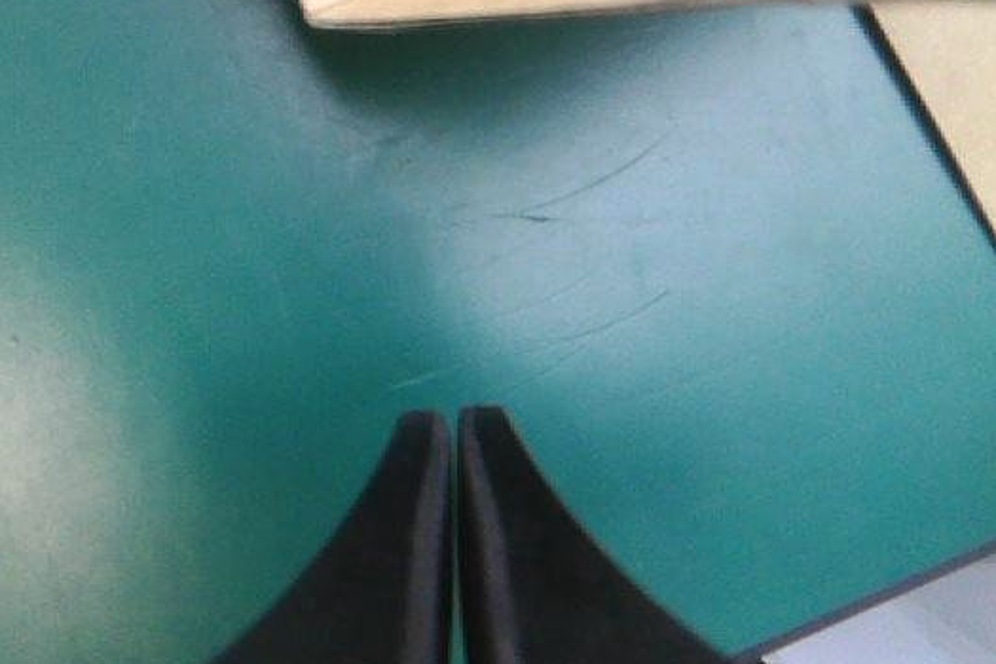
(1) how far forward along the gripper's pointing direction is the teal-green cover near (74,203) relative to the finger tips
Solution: Estimated 5.0 centimeters.
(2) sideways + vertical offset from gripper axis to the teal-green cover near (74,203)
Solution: Move the gripper 6.4 centimeters left and 2.0 centimeters up.
